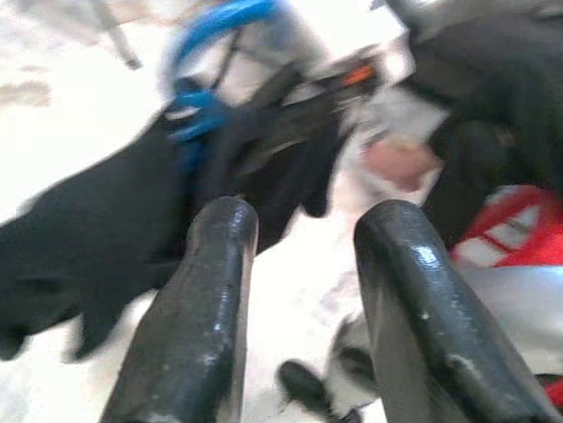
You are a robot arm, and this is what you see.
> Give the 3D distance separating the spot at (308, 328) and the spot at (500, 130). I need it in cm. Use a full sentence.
The distance of the spot at (308, 328) from the spot at (500, 130) is about 59 cm.
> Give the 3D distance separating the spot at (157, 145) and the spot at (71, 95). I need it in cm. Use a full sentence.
The distance of the spot at (157, 145) from the spot at (71, 95) is about 102 cm.
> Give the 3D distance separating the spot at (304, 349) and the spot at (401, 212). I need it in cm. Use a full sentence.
The distance of the spot at (304, 349) from the spot at (401, 212) is about 86 cm.
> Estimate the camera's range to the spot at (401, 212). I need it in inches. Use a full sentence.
The spot at (401, 212) has a depth from the camera of 4 in.
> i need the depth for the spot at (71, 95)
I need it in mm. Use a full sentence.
From the lens, the spot at (71, 95) is about 1069 mm away.
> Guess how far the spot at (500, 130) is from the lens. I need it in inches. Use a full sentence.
The camera is separated from the spot at (500, 130) by 34 in.
